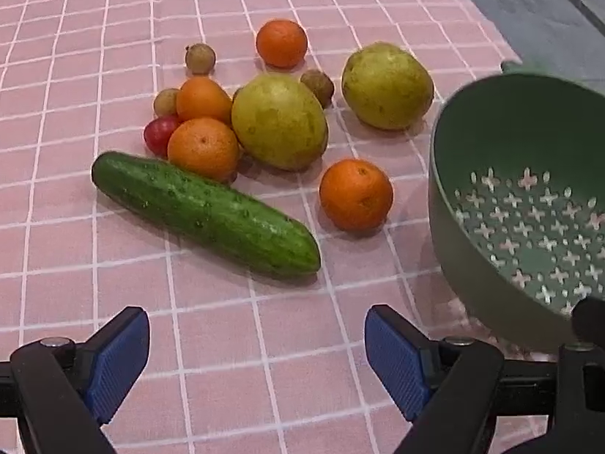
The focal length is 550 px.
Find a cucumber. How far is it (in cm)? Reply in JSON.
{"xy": [214, 215], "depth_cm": 31.5}
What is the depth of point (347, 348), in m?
0.297
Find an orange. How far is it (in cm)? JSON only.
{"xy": [353, 188], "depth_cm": 32.9}
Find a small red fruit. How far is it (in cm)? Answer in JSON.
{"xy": [157, 132], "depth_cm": 37.7}
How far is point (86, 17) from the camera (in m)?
0.517
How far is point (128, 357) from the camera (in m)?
0.117
